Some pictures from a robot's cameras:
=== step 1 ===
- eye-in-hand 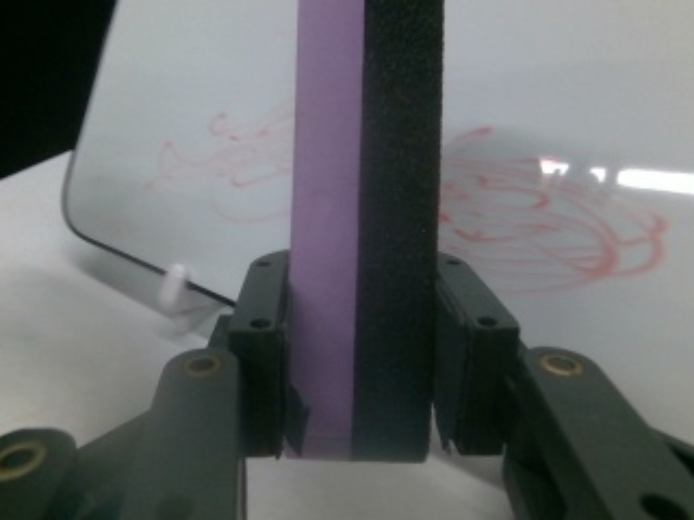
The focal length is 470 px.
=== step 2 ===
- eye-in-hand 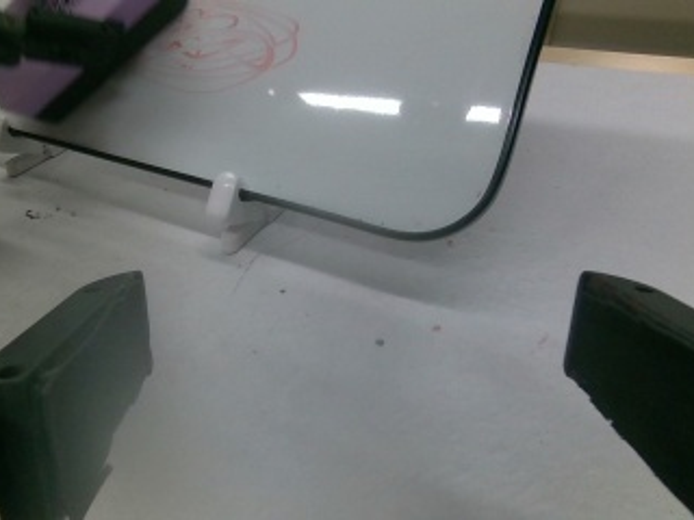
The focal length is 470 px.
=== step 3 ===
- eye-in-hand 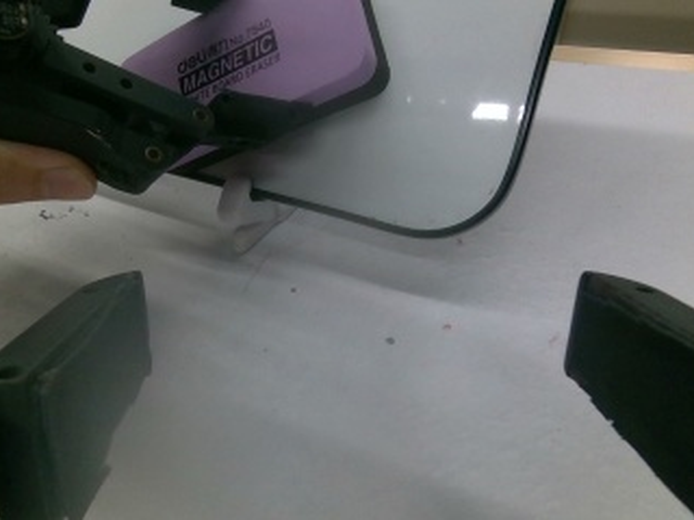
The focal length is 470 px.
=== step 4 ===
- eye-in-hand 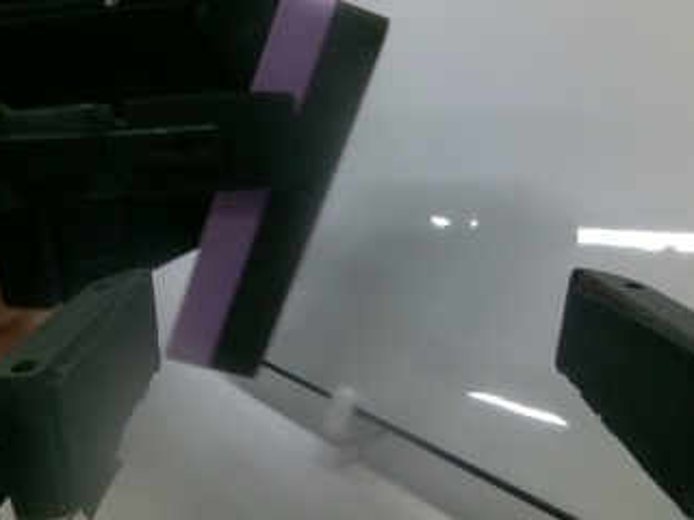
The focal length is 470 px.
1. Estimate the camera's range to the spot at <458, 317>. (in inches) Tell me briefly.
7.6 inches.
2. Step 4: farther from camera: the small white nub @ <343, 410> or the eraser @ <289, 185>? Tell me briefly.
The small white nub.
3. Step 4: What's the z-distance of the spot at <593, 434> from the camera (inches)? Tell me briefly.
Depth: 6.1 inches.
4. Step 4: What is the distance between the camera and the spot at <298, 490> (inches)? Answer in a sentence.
The camera is 8.2 inches from the spot at <298, 490>.
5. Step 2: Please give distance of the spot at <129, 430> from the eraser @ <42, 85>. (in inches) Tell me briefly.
roughly 7.5 inches
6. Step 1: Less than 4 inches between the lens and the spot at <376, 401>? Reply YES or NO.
YES
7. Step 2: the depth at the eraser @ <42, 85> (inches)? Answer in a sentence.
It's 9.1 inches away.
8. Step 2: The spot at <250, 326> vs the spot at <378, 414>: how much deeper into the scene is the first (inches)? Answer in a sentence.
It's 1.1 inches deeper.
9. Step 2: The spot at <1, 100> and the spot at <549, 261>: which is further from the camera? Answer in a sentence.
The spot at <1, 100> sits farther back.
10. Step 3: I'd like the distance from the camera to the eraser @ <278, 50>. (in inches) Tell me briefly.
Approximately 6.8 inches.
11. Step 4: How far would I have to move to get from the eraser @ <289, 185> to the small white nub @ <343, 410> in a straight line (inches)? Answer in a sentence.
I get 5.0 inches.
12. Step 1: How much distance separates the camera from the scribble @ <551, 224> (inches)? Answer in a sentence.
I'd say 6.1 inches.
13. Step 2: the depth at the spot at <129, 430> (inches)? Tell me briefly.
About 5.8 inches from the camera.
